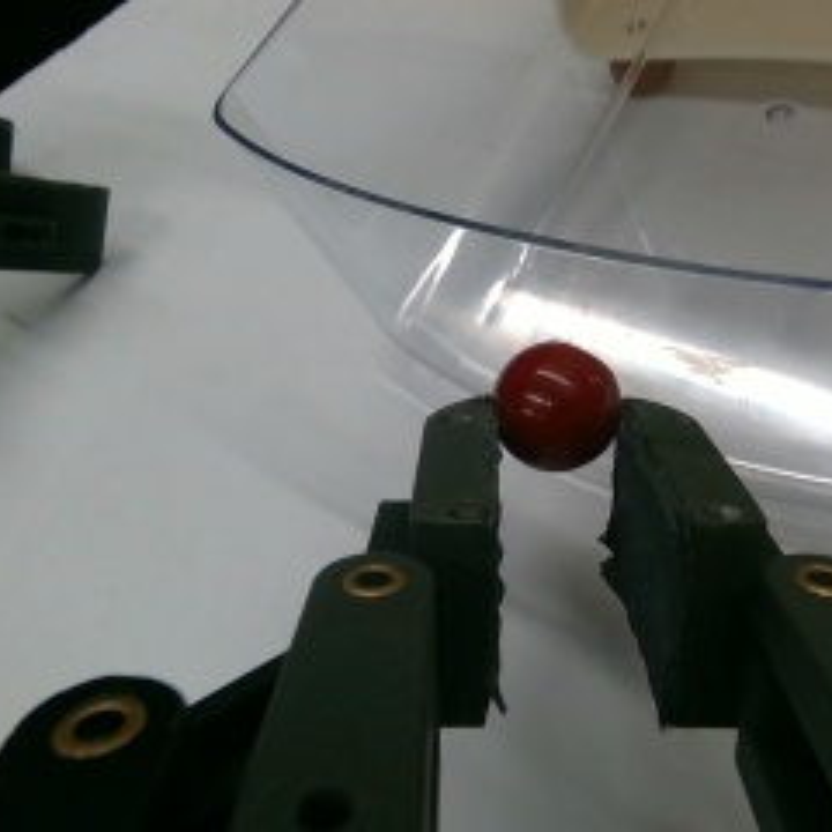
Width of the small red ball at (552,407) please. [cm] 1.5 cm
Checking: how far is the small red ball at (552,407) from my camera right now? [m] 0.089 m
